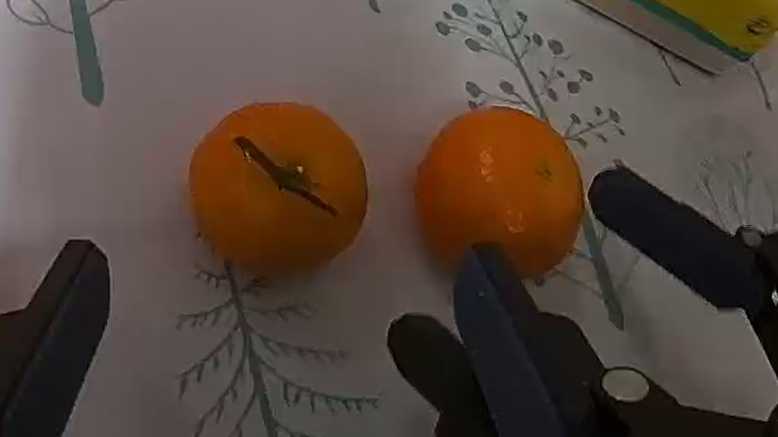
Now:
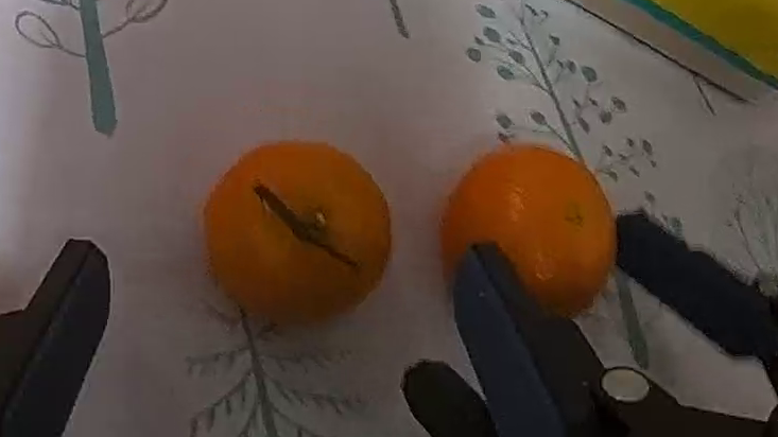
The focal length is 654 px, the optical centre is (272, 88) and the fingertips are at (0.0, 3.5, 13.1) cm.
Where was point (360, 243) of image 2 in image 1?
[338, 193]
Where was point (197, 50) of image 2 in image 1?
[180, 25]
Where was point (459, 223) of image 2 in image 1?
[432, 183]
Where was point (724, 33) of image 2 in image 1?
[685, 5]
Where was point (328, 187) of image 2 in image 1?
[306, 141]
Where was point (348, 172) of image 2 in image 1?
[325, 129]
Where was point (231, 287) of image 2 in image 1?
[217, 242]
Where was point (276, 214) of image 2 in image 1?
[258, 164]
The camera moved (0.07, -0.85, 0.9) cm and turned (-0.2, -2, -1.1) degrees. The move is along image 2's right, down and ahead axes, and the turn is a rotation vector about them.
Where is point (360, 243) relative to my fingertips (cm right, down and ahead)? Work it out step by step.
In image 1: (338, 193)
Lens distortion: small
Corrected for the turn = (338, 193) rotated by (0.2, 2, 1.1) degrees = (359, 193)
Shift in y = 193 - 243 = -50 px
Pixels from centre = 193 - 88 = 105 px
Depth = (focal length * move down - pixels from centre * move ahead) / shift = (654 * (-0.85) - 105 * 0.9) / (-50) = (-555.9 - 94.5) / (-50) = -650.4 / (-50) = 13.0 cm
Right of the camera = (x - centre x) * depth / focal length = (360 - 272) * 13.0 / 654 = 1.7 cm
Down from the camera = (y - centre y) * depth / focal length = (243 - 88) * 13.0 / 654 = 3.1 cm
From the fingertips = (right, down, depth) - fingertips = (1.7, 3.1, 13.0) - (0.0, 3.5, 13.1) = (1.7, -0.4, -0.1) cm
Between the fingers? yes
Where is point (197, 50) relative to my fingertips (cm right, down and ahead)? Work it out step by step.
In image 1: (180, 25)
Lens distortion: small
Corrected for the turn = (180, 25) rotated by (0.2, 2, 1.1) degrees = (204, 21)
Shift in y = 21 - 50 = -29 px
Pixels from centre = 21 - 88 = -67 px
Depth = (focal length * move down - pixels from centre * move ahead) / shift = (654 * (-0.85) - (-67) * 0.9) / (-29) = (-555.9 - (-60.3)) / (-29) = -495.6 / (-29) = 17.1 cm
Right of the camera = (x - centre x) * depth / focal length = (197 - 272) * 17.1 / 654 = -2.0 cm
Down from the camera = (y - centre y) * depth / focal length = (50 - 88) * 17.1 / 654 = -1.0 cm
From the fingertips = (right, down, depth) - fingertips = (-2.0, -1.0, 17.1) - (0.0, 3.5, 13.1) = (-2.0, -4.5, 4.0) cm
Between the fingers? no
